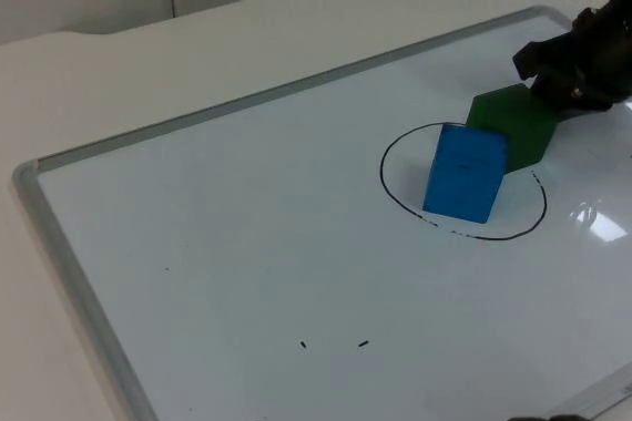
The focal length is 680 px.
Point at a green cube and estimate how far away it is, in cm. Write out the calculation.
Position in the image: (510, 111)
Endpoints: (489, 93), (543, 156)
Span in the image = √((543 - 489)² + (156 - 93)²) = 83 px
Real span ≈ 7.1 cm
Depth = focal length · real span / span in the image = 680 · 7.1 / 83 = 58.2 cm
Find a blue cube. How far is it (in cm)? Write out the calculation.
Position in the image: (468, 171)
Endpoints: (458, 217), (476, 130)
Span in the image = √((476 - 458)² + (217 - 130)²) = 89 px
Real span ≈ 6.6 cm
Depth = focal length · real span / span in the image = 680 · 6.6 / 89 = 50.4 cm
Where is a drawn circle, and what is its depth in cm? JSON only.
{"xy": [519, 209], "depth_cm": 54.3}
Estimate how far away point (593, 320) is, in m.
0.47
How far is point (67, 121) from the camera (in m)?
0.60
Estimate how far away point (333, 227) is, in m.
0.52
